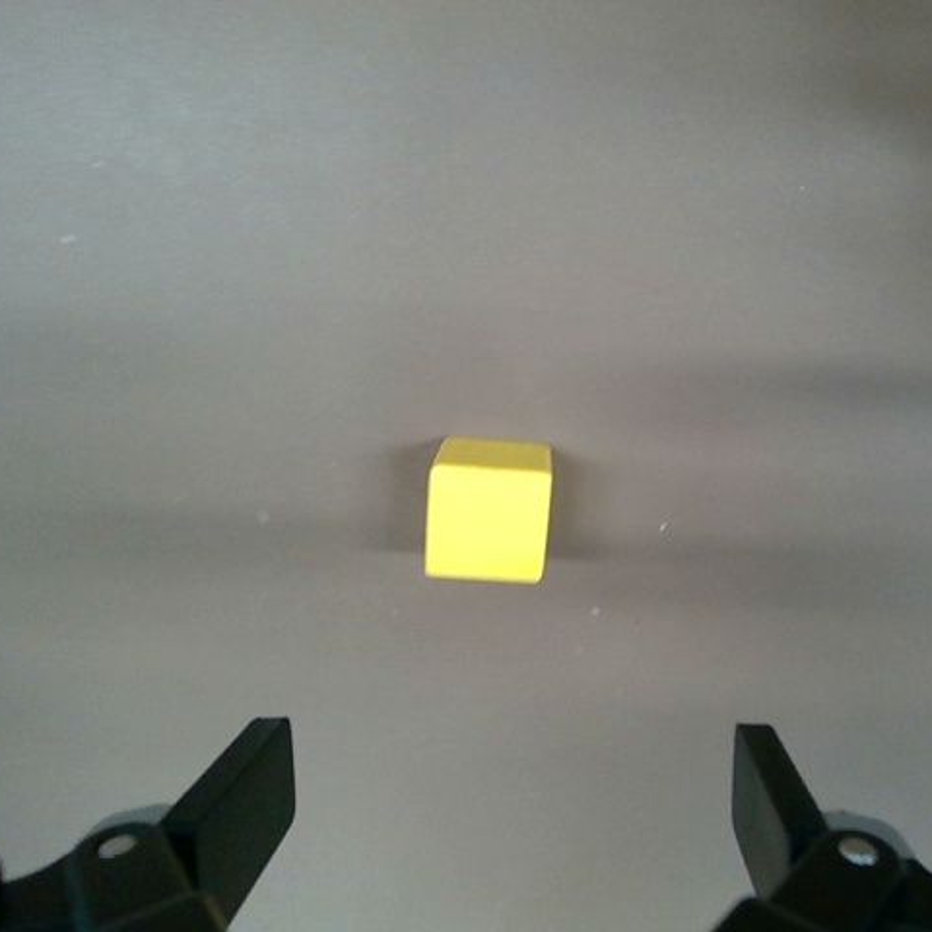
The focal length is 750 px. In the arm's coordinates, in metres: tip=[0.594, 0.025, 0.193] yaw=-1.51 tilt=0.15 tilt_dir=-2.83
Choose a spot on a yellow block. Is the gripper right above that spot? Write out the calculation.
Yellow block: pixel (490, 490)
Spot straight below the gripper: (525, 516)
Gap right in the picture ≈ -0.014 m
Gap up in the picture ≈ 0.013 m
Picture right, in the arm's axes = (cos(yaw), sin(yaw)) = (cos(-1.51), sin(-1.51)) = (0.061, -0.998)
Picture up, in the arm's axes = (-sin(yaw), cos(yaw)) = (0.998, 0.061)
Move = gap right × picture right + gap up × picture up = -0.014 × (0.061, -0.998) + 0.013 × (0.998, 0.061) = (0.012, 0.015) m
New position = tip + move = (0.594, 0.025) + (0.012, 0.015) = (0.606, 0.040) m
Length of the move = √(0.012² + 0.015²) = 0.019 m
Lined up (within 0.02 m)? 0.019 < 0.02, so yes
